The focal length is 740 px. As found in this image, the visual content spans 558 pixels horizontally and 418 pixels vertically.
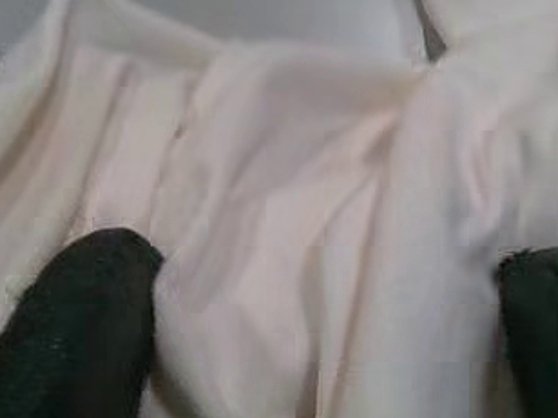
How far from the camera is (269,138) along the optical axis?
12.3cm

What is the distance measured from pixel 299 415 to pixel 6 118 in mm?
68

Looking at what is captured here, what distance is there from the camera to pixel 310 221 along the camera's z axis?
0.368 feet

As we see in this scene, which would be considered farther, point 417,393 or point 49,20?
point 49,20

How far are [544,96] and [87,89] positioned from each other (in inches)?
3.08

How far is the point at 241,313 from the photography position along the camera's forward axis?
0.099 m

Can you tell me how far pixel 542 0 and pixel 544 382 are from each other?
9.7 centimetres

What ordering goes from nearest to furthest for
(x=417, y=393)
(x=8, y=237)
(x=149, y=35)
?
1. (x=417, y=393)
2. (x=8, y=237)
3. (x=149, y=35)

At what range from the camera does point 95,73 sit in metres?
0.135

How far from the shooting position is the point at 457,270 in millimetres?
93

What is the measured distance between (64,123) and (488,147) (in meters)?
0.071

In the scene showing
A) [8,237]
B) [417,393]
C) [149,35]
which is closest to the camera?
[417,393]

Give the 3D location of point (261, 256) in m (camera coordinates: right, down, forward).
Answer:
(-0.003, 0.007, 0.108)

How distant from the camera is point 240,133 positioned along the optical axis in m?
0.121

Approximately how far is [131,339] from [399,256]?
0.035m

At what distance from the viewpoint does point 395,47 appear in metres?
0.189

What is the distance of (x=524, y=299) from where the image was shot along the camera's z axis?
8.8 centimetres

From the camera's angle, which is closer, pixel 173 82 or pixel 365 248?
pixel 365 248

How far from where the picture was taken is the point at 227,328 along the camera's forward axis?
0.097 meters

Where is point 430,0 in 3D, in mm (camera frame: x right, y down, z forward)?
(36, -50, 175)

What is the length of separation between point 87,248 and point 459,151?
54 mm

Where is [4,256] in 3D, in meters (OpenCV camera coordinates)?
(-0.041, 0.007, 0.108)

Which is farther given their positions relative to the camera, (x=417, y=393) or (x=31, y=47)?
(x=31, y=47)
